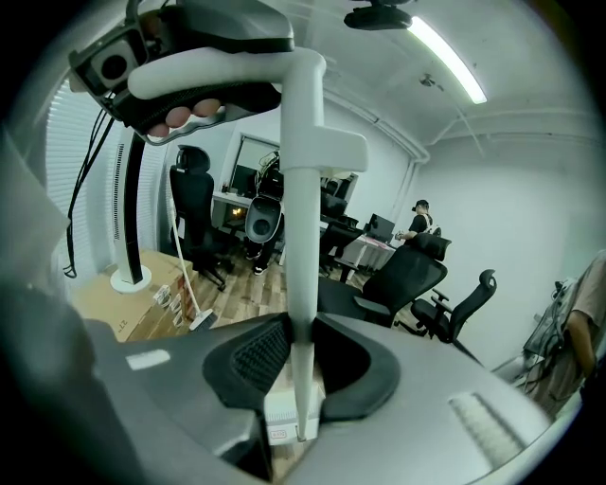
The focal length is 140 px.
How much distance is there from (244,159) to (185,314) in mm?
2463

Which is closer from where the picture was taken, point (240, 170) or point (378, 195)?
point (240, 170)

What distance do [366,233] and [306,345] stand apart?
2.898 m

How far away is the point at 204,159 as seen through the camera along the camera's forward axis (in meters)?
0.767

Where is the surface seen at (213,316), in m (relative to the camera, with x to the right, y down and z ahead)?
(-0.659, 0.547, 0.922)

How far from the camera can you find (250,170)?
2.043 metres

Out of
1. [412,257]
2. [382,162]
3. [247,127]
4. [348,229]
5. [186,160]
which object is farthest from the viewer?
[382,162]

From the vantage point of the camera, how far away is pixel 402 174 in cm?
257.7

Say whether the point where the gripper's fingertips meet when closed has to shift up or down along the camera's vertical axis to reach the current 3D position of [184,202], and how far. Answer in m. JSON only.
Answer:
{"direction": "up", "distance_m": 0.359}

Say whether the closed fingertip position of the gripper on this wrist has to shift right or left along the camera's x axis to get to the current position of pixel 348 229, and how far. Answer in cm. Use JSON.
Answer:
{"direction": "right", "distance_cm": 60.6}

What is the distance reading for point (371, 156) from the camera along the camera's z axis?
239.1 centimetres

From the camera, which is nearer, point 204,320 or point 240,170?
point 204,320

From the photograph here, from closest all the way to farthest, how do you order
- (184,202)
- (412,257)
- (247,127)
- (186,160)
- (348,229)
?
(186,160)
(184,202)
(412,257)
(348,229)
(247,127)

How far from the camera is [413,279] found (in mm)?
827

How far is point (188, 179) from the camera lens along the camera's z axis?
30.72 inches

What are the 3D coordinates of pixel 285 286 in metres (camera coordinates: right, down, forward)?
(-0.187, 0.507, 1.683)

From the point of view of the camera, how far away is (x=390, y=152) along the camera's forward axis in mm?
2392

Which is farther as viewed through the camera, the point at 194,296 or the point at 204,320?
the point at 194,296

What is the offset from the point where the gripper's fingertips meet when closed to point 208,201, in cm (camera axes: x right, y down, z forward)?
(-62.7, -34.9, 76.4)

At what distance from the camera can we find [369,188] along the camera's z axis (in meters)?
2.592

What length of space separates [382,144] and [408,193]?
1.218m

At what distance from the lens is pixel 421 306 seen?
3.888ft

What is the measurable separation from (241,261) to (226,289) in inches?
24.19

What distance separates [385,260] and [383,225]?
1.018 metres

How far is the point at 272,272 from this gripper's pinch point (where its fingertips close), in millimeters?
1852

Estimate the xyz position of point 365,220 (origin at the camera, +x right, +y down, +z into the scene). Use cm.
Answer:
(133.3, -49.5, 279.6)

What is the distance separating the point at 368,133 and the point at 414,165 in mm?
1316
